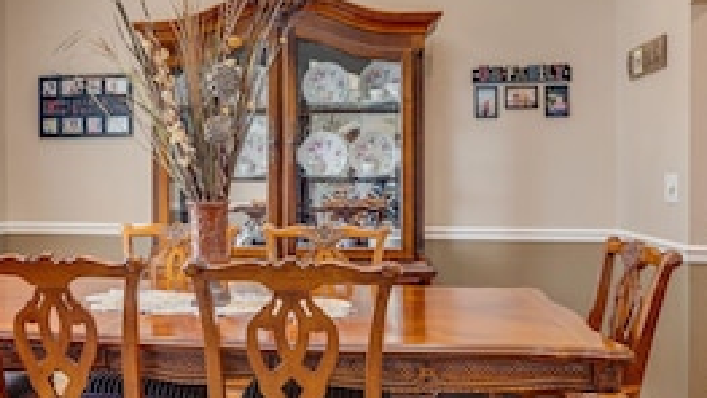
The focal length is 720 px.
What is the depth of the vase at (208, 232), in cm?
220.9
